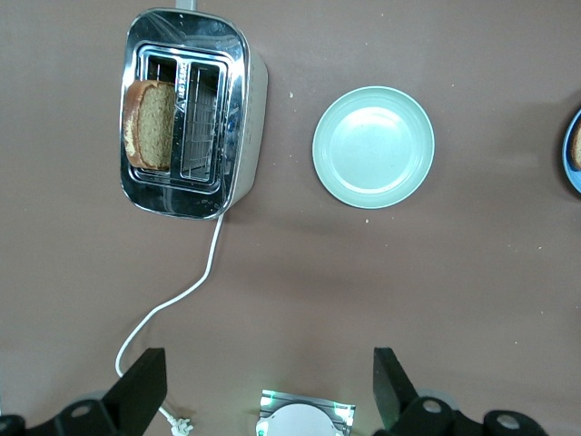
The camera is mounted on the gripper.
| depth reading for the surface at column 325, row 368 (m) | 0.71 |
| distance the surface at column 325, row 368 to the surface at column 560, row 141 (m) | 0.59 |
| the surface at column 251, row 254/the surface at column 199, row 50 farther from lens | surface at column 251, row 254 |
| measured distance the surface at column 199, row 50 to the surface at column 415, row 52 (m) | 0.35 |
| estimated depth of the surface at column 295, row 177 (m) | 0.62 |
